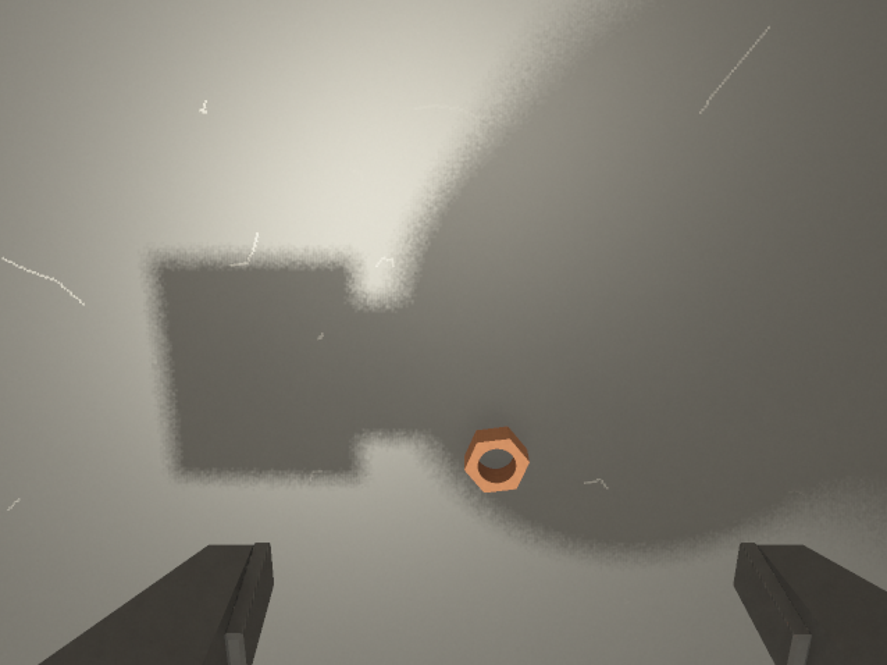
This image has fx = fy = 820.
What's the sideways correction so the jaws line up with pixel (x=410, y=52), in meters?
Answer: 0.013 meters to the left
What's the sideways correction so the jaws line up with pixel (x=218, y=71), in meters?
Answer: 0.043 meters to the left
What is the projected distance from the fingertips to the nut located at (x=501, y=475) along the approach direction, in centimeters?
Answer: about 2.8 centimeters
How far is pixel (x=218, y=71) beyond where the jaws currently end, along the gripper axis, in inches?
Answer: about 1.4 inches
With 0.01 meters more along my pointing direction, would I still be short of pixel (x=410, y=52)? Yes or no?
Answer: yes
